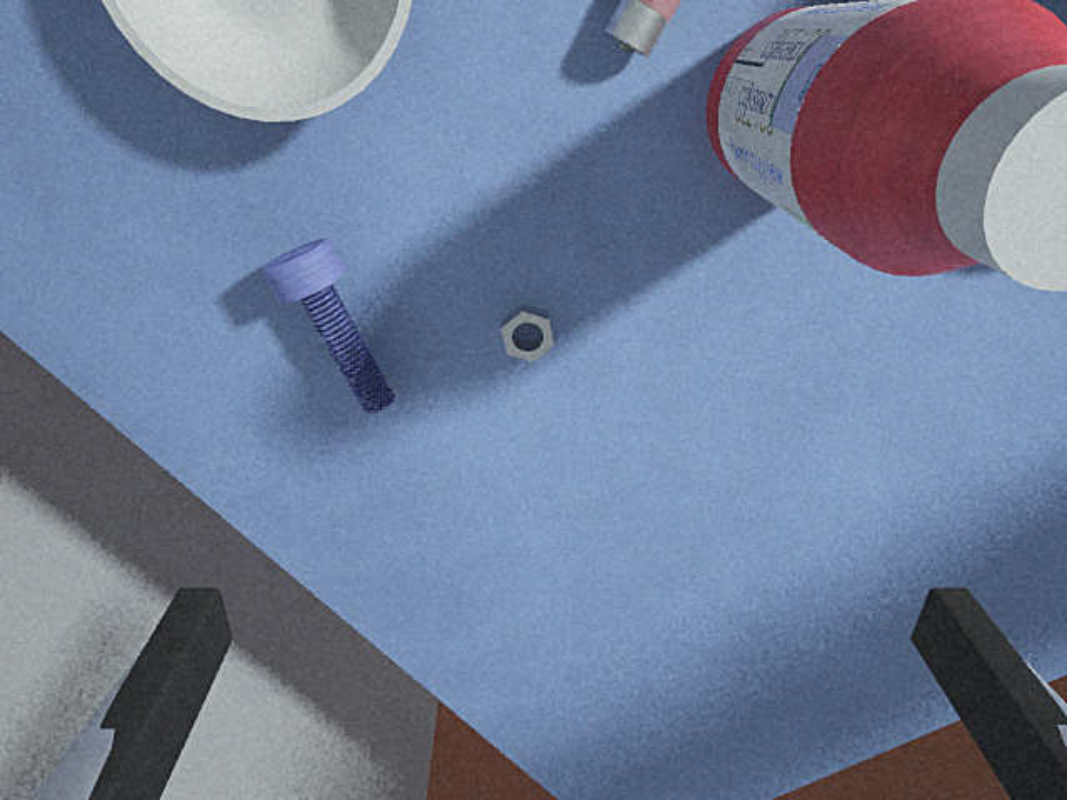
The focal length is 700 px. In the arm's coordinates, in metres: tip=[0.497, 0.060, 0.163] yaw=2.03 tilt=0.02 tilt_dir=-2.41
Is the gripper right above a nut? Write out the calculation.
Nut: pixel (527, 347)
Going straight down, the gripper lands at: (547, 303)
Offset right in the image: about -0.007 m
Offset up in the image: about -0.013 m
Image right, in the arm's axes = (cos(yaw), sin(yaw)) = (cos(2.03), sin(2.03)) = (-0.443, 0.896)
Image up, in the arm's axes = (-sin(yaw), cos(yaw)) = (-0.896, -0.443)
Move = offset right * image right + offset up * image up = -0.007 * (-0.443, 0.896) + (-0.013) * (-0.896, -0.443) = (0.015, -0.001) m
Goal = tip + move = (0.497, 0.060) + (0.015, -0.001) = (0.512, 0.059) m
Length of the move = sqrt(0.015^2 + (-0.001)^2) = 0.015 m
Lined up (within 0.02 m)? 0.015 < 0.02, so yes
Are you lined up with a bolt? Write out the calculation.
Bolt: pixel (332, 320)
Going straight down, the gripper lands at: (547, 303)
Offset right in the image: about -0.068 m
Offset up in the image: about -0.001 m
Image right, in the arm's axes = (cos(yaw), sin(yaw)) = (cos(2.03), sin(2.03)) = (-0.443, 0.896)
Image up, in the arm's axes = (-sin(yaw), cos(yaw)) = (-0.896, -0.443)
Move = offset right * image right + offset up * image up = -0.068 * (-0.443, 0.896) + (-0.001) * (-0.896, -0.443) = (0.031, -0.060) m
Goal = tip + move = (0.497, 0.060) + (0.031, -0.060) = (0.528, 0.000) m
Length of the move = sqrt(0.031^2 + (-0.060)^2) = 0.068 m
Lined up (within 0.02 m)? 0.068 >= 0.02, so no
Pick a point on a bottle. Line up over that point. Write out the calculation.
Bottle: pixel (907, 130)
Going straight down, the gripper lands at: (547, 303)
Offset right in the image: about 0.053 m
Offset up in the image: about 0.069 m
Image right, in the arm's axes = (cos(yaw), sin(yaw)) = (cos(2.03), sin(2.03)) = (-0.443, 0.896)
Image up, in the arm's axes = (-sin(yaw), cos(yaw)) = (-0.896, -0.443)
Move = offset right * image right + offset up * image up = 0.053 * (-0.443, 0.896) + 0.069 * (-0.896, -0.443) = (-0.085, 0.017) m
Goal = tip + move = (0.497, 0.060) + (-0.085, 0.017) = (0.412, 0.077) m
Length of the move = sqrt((-0.085)^2 + 0.017^2) = 0.087 m
Lined up to begin with (within 0.02 m)? 0.087 >= 0.02, so no
